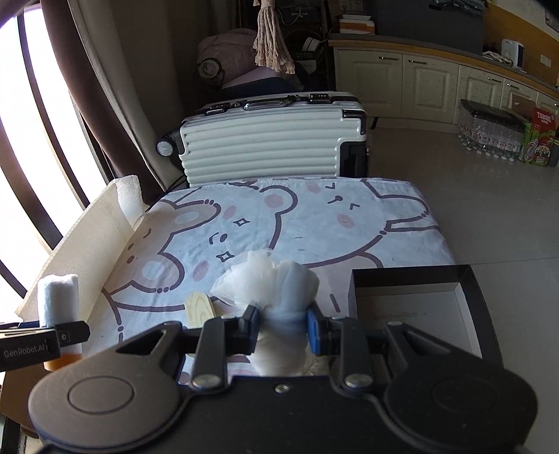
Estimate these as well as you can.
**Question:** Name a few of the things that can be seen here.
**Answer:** Gripper, whitish bundle, open box, silver case, patterned cloth, curtain, cabinets

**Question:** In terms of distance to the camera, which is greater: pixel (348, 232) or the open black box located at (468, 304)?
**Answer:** Pixel (348, 232).

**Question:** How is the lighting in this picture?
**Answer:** Bright daylight comes in from the window on the left, which looks washed out, while the back of the room is dimmer.

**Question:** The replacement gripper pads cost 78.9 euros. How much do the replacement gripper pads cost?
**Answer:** 78.9 euros

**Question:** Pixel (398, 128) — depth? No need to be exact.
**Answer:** 130cm.

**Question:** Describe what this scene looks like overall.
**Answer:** A black gripper reaches over a surface covered with a cartoon-patterned cloth, with a whitish, crumpled-looking bundle between its fingers. An open box with a dark rim sits to the right, and a silver ribbed case stands at the far edge of the cloth. Behind it are a curtained window on the left and pale kitchen cabinets on the right.

